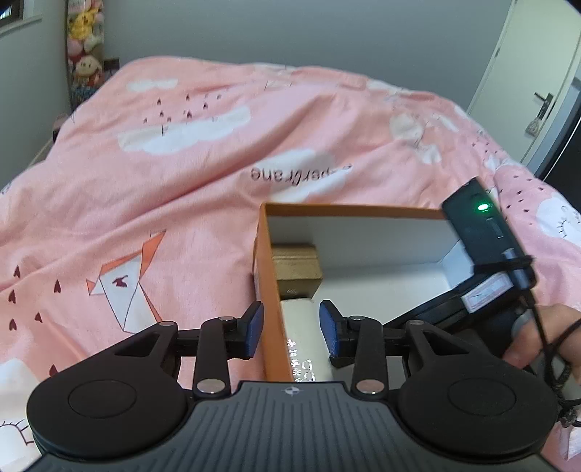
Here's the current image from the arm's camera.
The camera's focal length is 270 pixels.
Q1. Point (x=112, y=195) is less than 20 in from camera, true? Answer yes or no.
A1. Yes.

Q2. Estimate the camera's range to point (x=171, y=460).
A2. 1.4 in.

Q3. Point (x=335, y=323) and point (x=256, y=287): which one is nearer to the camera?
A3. Point (x=335, y=323).

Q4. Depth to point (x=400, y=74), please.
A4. 66.6 in.

